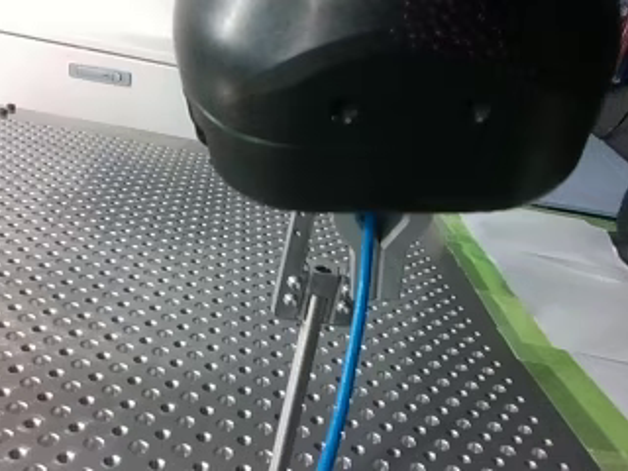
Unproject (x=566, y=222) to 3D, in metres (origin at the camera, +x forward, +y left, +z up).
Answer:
(0.863, -0.368, 0.019)

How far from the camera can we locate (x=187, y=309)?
1.339ft

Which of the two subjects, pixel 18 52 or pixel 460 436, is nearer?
pixel 460 436

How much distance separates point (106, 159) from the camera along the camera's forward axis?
0.671 metres

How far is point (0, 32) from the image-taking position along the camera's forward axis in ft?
3.877

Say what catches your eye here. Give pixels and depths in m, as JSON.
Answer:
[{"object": "small label", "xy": [99, 75], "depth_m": 1.222}, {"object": "thin metal post", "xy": [297, 383], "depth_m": 0.226}]

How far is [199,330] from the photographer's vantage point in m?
0.386

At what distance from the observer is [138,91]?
4.069 feet

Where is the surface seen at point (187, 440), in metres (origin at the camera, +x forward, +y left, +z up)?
(0.292, 0.062, -0.101)

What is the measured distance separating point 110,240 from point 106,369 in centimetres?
17.6

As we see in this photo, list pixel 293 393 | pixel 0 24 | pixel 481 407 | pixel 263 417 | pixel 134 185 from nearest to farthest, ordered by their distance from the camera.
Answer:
pixel 293 393 → pixel 263 417 → pixel 481 407 → pixel 134 185 → pixel 0 24

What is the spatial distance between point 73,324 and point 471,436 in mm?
246

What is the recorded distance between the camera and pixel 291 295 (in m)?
0.210

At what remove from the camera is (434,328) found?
45.3 centimetres

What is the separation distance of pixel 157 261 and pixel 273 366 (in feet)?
0.500

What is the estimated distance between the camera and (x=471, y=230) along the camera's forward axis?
0.710 metres

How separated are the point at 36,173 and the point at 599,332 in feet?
1.782

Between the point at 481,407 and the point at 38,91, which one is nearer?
the point at 481,407
